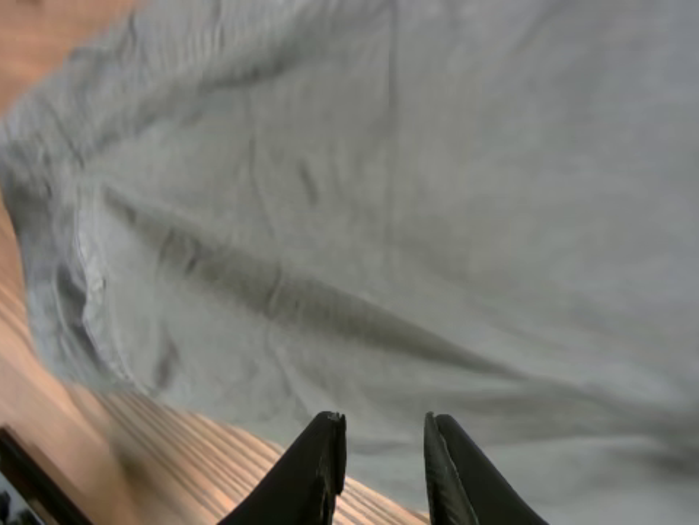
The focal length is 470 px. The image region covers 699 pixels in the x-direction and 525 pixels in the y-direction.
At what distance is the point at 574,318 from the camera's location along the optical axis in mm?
174

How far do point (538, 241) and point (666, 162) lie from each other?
0.051 m

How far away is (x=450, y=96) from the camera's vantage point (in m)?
0.194

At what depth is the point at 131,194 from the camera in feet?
1.098

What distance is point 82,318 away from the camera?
15.01 inches

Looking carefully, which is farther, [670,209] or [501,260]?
[501,260]

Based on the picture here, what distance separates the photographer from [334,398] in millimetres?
247

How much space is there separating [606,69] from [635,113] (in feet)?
0.062

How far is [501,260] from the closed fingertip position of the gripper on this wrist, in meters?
0.114

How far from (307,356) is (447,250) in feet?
0.329

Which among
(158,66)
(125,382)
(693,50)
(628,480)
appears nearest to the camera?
(693,50)

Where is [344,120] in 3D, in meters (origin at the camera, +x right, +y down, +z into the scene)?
(-0.002, -0.068, 0.226)

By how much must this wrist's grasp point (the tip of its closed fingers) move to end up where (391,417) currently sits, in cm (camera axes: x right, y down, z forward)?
(1.4, 4.0, 13.3)

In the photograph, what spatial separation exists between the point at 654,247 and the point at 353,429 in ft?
0.532

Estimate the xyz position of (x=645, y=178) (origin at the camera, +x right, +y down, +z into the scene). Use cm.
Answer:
(10.3, -2.9, 15.6)

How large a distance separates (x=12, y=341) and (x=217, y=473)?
296mm

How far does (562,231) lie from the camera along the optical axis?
174 mm

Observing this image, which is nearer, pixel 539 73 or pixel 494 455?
pixel 539 73

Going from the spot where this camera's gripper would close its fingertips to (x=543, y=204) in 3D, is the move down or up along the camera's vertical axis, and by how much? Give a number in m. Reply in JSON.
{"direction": "up", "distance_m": 0.057}

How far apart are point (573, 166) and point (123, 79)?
296 mm

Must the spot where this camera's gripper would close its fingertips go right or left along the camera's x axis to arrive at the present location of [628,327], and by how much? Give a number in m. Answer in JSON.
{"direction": "right", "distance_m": 0.094}

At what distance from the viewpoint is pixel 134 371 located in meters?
0.350

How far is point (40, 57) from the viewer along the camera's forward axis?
0.390 m

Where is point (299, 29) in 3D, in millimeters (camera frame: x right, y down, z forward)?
(-25, -116, 237)

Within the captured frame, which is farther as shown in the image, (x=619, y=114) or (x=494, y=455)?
(x=494, y=455)

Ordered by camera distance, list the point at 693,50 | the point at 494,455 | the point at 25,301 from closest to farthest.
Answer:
the point at 693,50 → the point at 494,455 → the point at 25,301

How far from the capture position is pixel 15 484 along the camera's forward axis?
1.467 ft
